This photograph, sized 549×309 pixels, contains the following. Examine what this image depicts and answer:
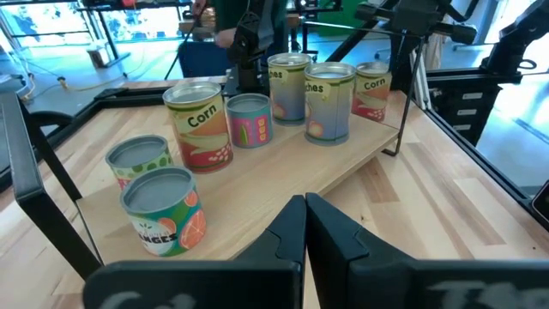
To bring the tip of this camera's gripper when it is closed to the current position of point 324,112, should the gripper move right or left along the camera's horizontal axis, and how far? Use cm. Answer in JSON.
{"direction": "right", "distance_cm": 5.2}

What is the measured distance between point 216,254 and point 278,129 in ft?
0.77

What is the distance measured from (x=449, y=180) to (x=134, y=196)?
0.39 m

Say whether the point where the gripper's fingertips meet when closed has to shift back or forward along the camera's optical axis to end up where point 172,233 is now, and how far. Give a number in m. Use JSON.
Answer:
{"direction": "forward", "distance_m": 0.134}

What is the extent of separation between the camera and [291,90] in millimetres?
411

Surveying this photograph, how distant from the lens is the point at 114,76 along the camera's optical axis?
3.31 m

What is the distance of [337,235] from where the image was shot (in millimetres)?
71

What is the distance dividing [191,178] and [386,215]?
9.19 inches

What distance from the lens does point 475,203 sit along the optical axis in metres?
0.35

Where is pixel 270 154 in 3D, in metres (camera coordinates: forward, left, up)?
(0.382, 0.009, 0.003)

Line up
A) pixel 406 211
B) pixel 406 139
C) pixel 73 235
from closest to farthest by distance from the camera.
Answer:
pixel 73 235 < pixel 406 211 < pixel 406 139

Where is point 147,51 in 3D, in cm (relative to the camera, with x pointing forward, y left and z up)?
(393.8, 184.4, 151.4)

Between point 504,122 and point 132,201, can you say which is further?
point 504,122

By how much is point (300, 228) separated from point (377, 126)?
0.39 metres

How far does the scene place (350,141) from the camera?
0.40 m

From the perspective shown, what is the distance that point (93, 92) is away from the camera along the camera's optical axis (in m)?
2.95

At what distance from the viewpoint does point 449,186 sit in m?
0.37

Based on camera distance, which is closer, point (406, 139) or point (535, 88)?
point (406, 139)

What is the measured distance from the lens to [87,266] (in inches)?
6.23

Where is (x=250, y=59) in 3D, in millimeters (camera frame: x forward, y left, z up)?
(594, 58, 209)

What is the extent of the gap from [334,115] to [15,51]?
459.7 centimetres

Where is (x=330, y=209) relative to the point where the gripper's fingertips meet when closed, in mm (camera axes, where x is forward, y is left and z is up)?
(-19, -7, 2)

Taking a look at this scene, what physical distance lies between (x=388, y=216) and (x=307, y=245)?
279mm

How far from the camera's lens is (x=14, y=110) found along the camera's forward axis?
213mm

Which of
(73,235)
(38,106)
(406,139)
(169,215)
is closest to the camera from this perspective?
(73,235)

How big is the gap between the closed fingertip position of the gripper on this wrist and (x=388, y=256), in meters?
0.05
